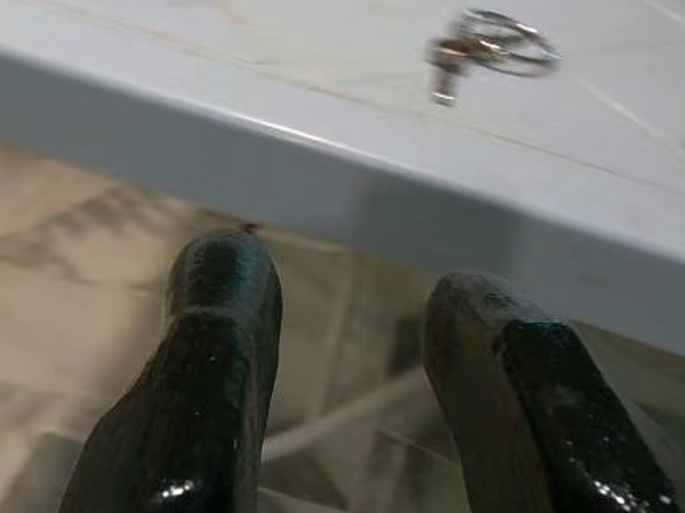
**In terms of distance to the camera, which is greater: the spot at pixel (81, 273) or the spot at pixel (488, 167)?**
the spot at pixel (81, 273)

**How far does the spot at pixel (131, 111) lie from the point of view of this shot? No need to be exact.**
about 21 cm

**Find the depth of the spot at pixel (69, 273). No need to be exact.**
about 101 cm

